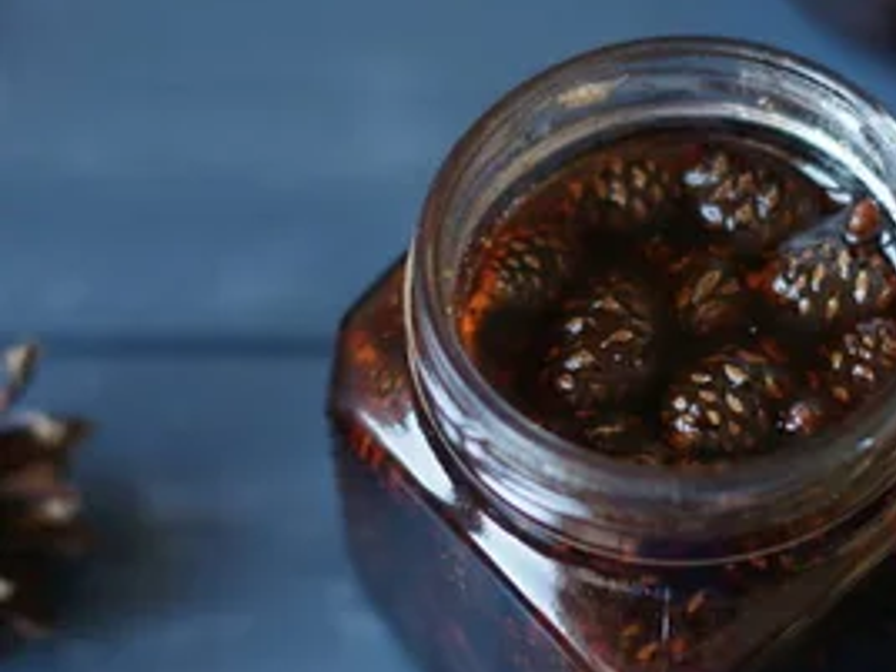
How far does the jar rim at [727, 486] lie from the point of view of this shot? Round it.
52 centimeters

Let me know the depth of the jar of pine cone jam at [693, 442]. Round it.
54 centimeters

